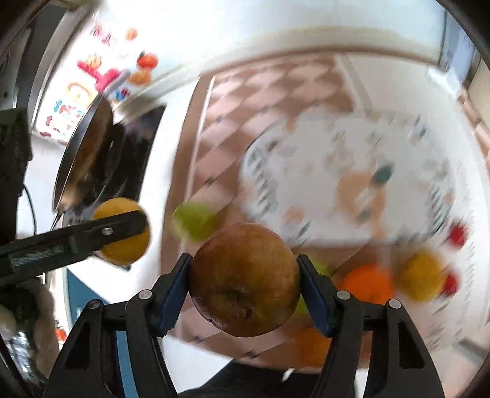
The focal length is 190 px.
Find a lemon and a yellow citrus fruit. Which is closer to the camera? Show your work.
Lemon: pixel (194, 221), depth ≈ 21.7 cm
Yellow citrus fruit: pixel (121, 253), depth ≈ 12.7 cm
Compare the depths: 12.7 < 21.7
Closer: yellow citrus fruit
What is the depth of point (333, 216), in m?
0.192
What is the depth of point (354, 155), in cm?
19.7
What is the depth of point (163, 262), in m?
0.279
